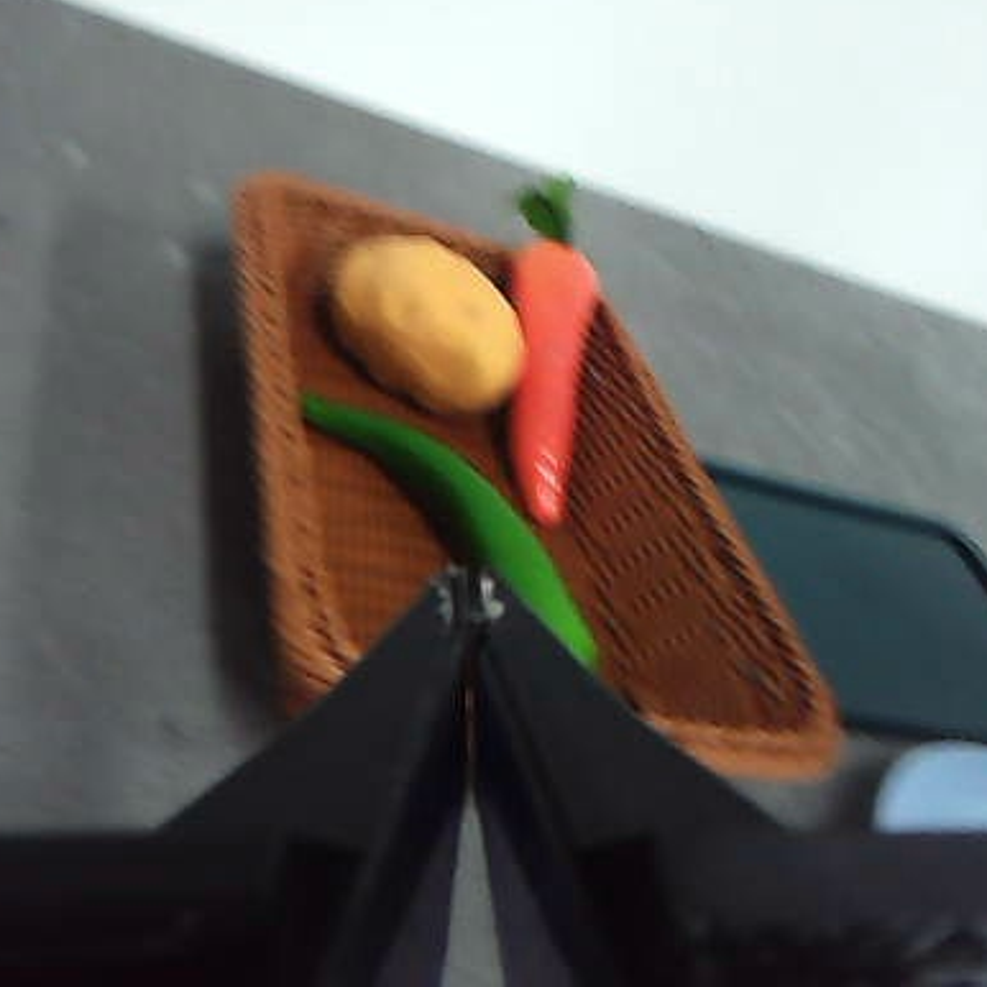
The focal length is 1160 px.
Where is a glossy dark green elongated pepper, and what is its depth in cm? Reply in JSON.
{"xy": [456, 494], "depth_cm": 43.4}
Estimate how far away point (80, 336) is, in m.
0.458
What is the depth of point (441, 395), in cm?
49.0
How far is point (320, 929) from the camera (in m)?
0.064
